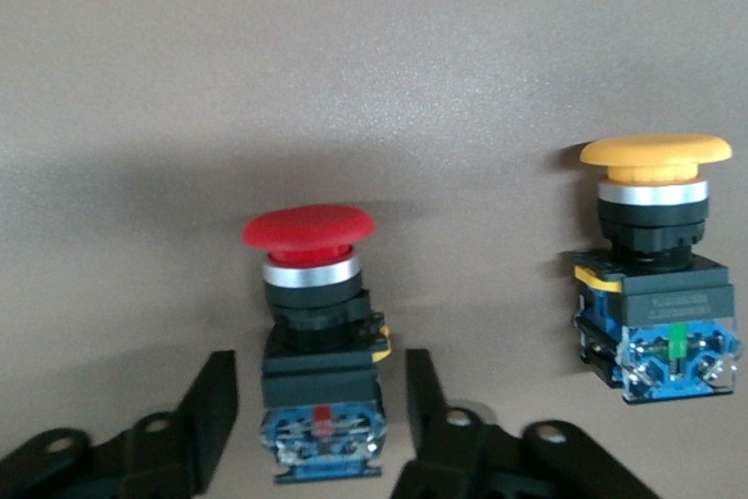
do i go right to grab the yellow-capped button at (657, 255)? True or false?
True
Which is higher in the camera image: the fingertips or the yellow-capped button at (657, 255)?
The yellow-capped button at (657, 255)
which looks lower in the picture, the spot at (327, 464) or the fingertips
The spot at (327, 464)
